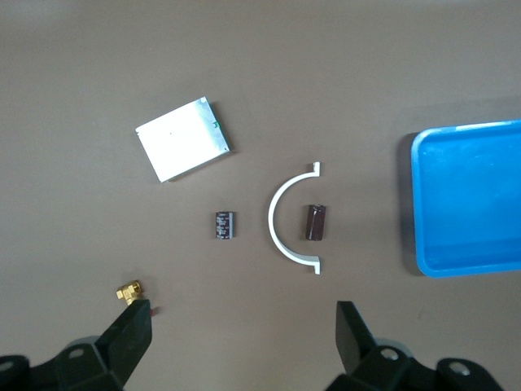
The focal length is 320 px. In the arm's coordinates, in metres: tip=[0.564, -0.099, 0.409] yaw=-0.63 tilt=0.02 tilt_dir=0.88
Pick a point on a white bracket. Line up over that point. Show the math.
White bracket: at (304, 260)
Going straight down, the gripper lands at: (257, 217)
Gap right in the image ≈ 0.083 m
Gap up in the image ≈ -0.075 m
Image right, in the arm's axes = (cos(yaw), sin(yaw)) = (cos(-0.63), sin(-0.63)) = (0.808, -0.589)
Image up, in the arm's axes = (-sin(yaw), cos(yaw)) = (0.589, 0.808)
Move = gap right × image right + gap up × image up = 0.083 × (0.808, -0.589) + (-0.075) × (0.589, 0.808) = (0.023, -0.109) m
Target = tip + move = (0.564, -0.099) + (0.023, -0.109) = (0.587, -0.208) m
Distance to move = √(0.023² + (-0.109)²) = 0.111 m
Lined up to begin with (within 0.02 m)? 0.111 ≥ 0.02, so no
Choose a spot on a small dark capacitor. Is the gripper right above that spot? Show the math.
Small dark capacitor: at (317, 211)
Going straight down, the gripper lands at: (257, 217)
Gap right in the image ≈ 0.104 m
Gap up in the image ≈ 0.013 m
Image right, in the arm's axes = (cos(yaw), sin(yaw)) = (cos(-0.63), sin(-0.63)) = (0.808, -0.589)
Image up, in the arm's axes = (-sin(yaw), cos(yaw)) = (0.589, 0.808)
Move = gap right × image right + gap up × image up = 0.104 × (0.808, -0.589) + 0.013 × (0.589, 0.808) = (0.092, -0.051) m
Target = tip + move = (0.564, -0.099) + (0.092, -0.051) = (0.656, -0.150) m
Distance to move = √(0.092² + (-0.051)²) = 0.105 m
Lined up (within 0.02 m)? 0.105 ≥ 0.02, so no
